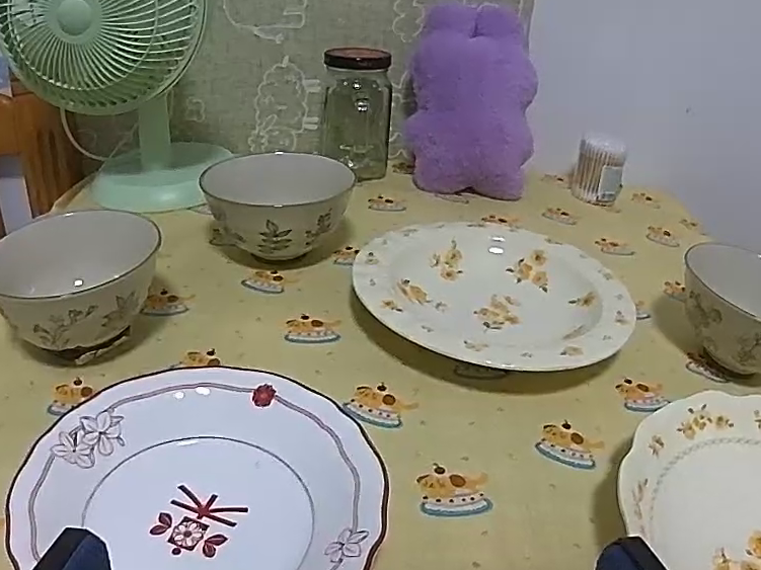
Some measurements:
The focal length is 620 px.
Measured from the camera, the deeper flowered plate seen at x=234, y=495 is 30 cm away.
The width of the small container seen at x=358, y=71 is 7 cm.
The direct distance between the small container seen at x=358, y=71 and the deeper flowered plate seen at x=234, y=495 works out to 47 cm.
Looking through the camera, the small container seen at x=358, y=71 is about 59 cm away.
